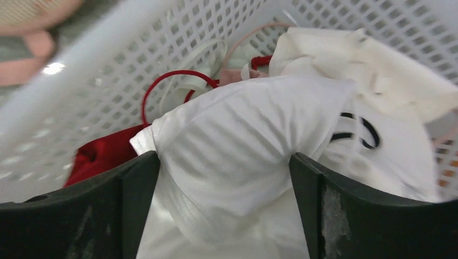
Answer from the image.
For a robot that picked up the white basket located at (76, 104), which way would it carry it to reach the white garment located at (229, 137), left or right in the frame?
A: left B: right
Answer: B
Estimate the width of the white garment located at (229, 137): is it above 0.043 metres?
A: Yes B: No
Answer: A
